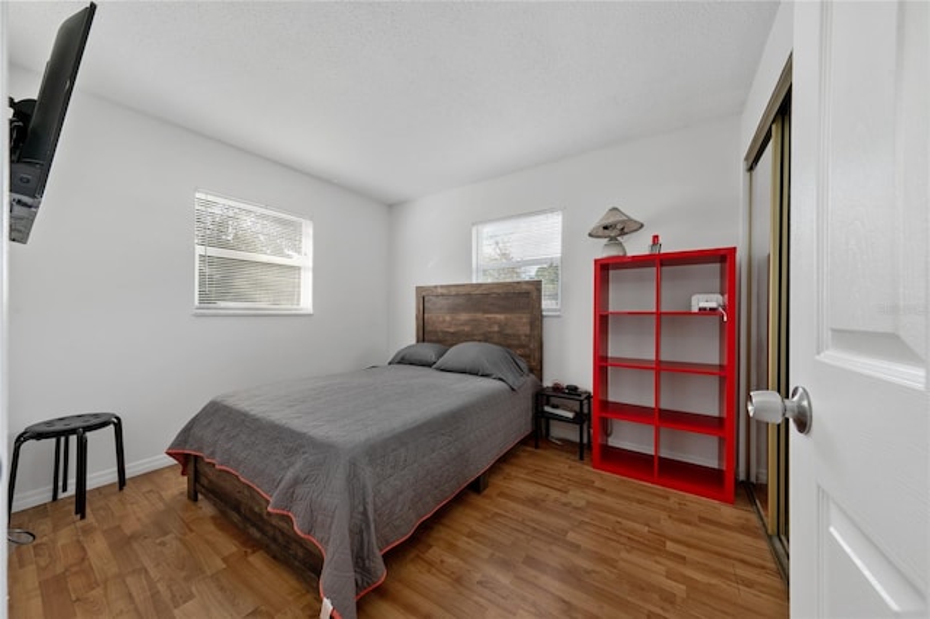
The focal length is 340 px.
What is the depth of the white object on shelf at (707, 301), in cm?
220.7
